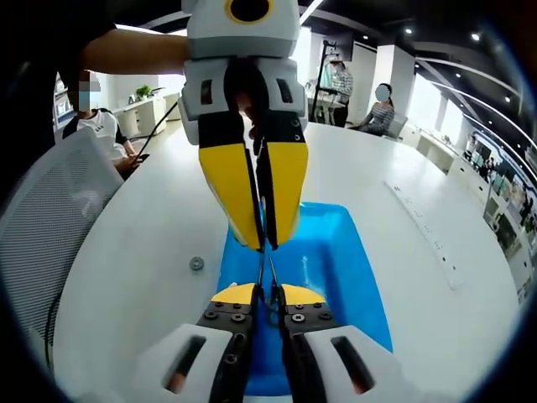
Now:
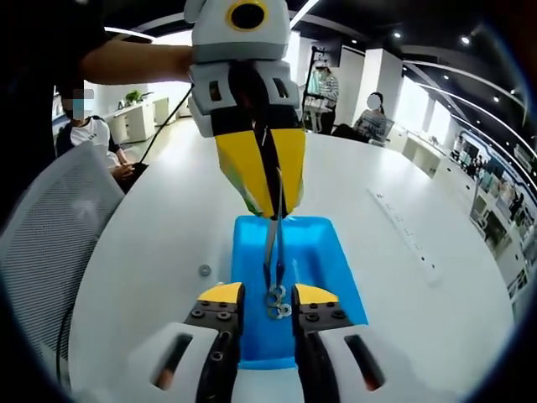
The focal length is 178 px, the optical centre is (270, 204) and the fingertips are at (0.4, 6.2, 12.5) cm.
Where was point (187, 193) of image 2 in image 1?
[186, 182]
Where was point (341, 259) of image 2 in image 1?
[361, 257]
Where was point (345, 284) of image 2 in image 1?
[363, 285]
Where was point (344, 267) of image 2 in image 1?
[364, 266]
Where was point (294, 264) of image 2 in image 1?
[303, 262]
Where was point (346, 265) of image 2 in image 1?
[367, 263]
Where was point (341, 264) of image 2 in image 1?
[361, 262]
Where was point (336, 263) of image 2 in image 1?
[354, 261]
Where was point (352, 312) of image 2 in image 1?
[369, 316]
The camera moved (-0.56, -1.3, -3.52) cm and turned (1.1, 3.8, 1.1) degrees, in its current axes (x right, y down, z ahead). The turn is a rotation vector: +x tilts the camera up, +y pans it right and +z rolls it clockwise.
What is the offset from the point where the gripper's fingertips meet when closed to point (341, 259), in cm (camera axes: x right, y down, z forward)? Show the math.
Same point in image 1: (361, 257)
Lens distortion: too large to triangulate
Estimated depth ≈ 18.0 cm
Right of the camera ≈ 8.0 cm
Down from the camera ≈ 6.1 cm
From the fingertips = (right, down, depth) − fingertips = (8.0, 6.1, 18.0) − (0.4, 6.2, 12.5) = (7.6, -0.1, 5.5) cm
Between the fingers? no
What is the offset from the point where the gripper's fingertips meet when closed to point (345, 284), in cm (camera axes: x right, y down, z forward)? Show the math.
Same point in image 1: (363, 285)
Lens distortion: too large to triangulate
Estimated depth ≈ 16.4 cm
Right of the camera ≈ 8.0 cm
Down from the camera ≈ 8.5 cm
From the fingertips = (right, down, depth) − fingertips = (8.0, 8.5, 16.4) − (0.4, 6.2, 12.5) = (7.6, 2.3, 3.9) cm
Between the fingers? no
